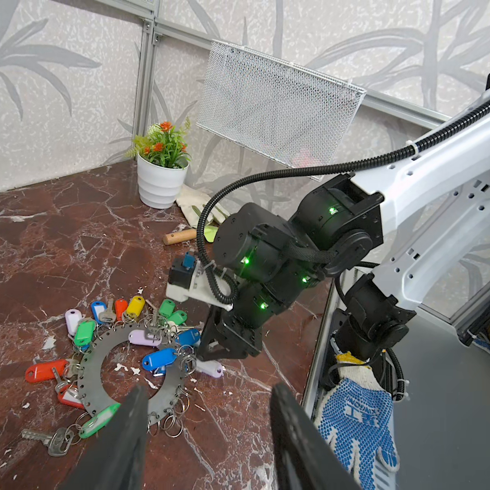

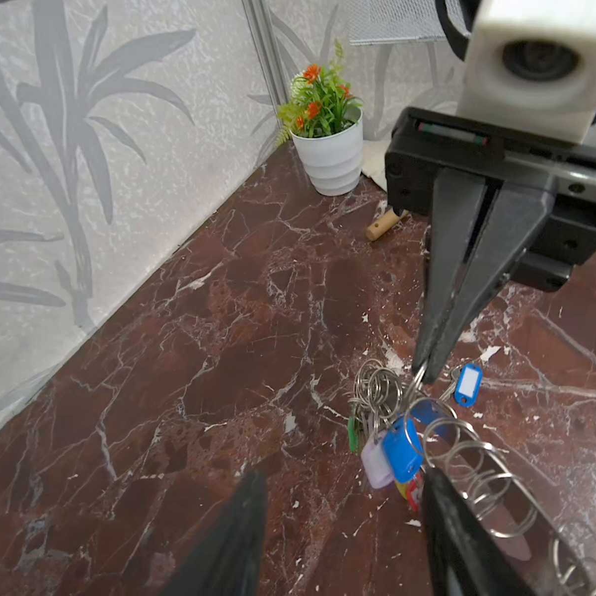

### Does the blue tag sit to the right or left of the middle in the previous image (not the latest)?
left

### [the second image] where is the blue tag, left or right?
right

